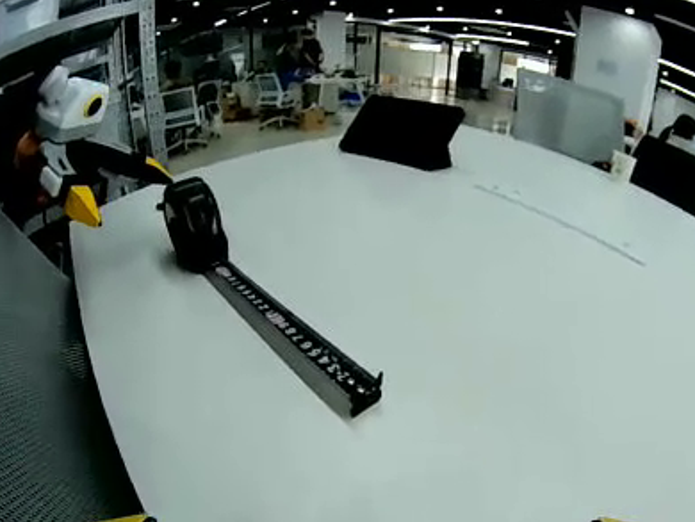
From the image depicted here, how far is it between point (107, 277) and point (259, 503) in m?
0.319

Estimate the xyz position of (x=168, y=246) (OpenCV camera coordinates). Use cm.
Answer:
(-20.7, -2.4, 40.7)

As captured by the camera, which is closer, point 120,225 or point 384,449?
point 384,449

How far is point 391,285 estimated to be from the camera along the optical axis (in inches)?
12.77

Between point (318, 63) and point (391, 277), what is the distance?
5.636 meters

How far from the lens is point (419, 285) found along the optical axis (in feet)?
1.064

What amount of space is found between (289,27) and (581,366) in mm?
6183

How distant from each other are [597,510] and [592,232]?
410 mm

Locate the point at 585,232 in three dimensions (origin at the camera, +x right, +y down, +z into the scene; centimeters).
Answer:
(32.2, -5.4, 44.7)

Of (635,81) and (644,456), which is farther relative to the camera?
(635,81)

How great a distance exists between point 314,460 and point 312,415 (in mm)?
31

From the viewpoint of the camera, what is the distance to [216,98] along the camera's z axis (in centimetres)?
435.5

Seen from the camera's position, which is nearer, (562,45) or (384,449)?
(384,449)

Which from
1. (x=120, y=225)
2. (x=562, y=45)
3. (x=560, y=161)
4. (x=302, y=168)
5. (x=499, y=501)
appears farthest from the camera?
(x=562, y=45)

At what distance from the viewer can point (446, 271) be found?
1.134ft

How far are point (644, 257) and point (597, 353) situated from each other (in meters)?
0.266

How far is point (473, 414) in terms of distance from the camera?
0.207 m

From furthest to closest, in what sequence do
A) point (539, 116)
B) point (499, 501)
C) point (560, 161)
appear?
point (539, 116) > point (560, 161) > point (499, 501)

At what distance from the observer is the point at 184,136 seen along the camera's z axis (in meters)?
3.873

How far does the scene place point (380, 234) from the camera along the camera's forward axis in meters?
0.410

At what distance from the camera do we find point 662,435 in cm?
17.6

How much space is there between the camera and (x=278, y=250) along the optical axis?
0.381 meters

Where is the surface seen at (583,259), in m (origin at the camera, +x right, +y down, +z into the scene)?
(0.272, -0.014, 0.380)
